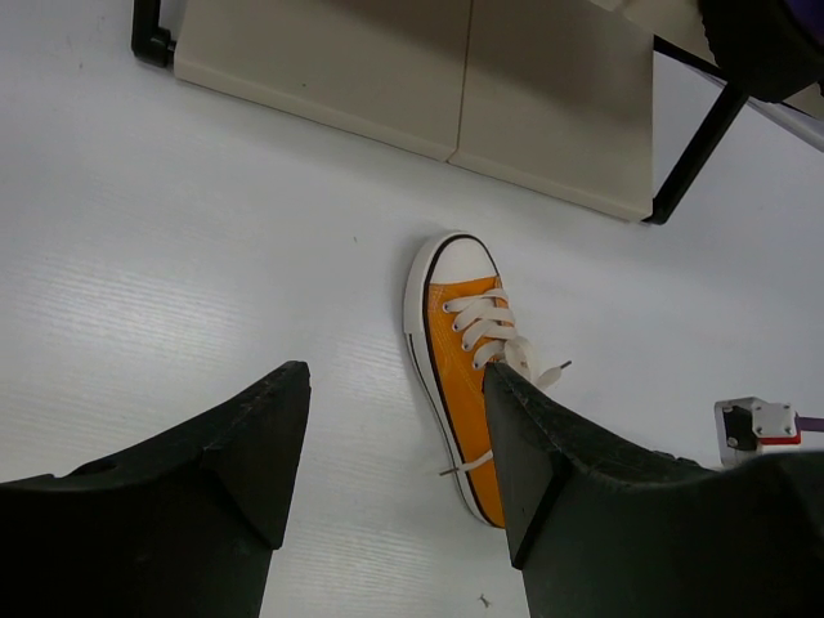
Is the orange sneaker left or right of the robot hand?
I'm going with right.
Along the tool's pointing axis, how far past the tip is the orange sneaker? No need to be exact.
Estimated 167 millimeters.
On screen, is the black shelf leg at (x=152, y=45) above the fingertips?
Yes.
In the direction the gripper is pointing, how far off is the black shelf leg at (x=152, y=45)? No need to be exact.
Around 289 millimeters to go.
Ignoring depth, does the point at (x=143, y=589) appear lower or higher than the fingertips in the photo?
In the photo, the point at (x=143, y=589) appears lower than the fingertips.
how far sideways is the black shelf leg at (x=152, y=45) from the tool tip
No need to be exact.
It comes to 179 millimeters left.
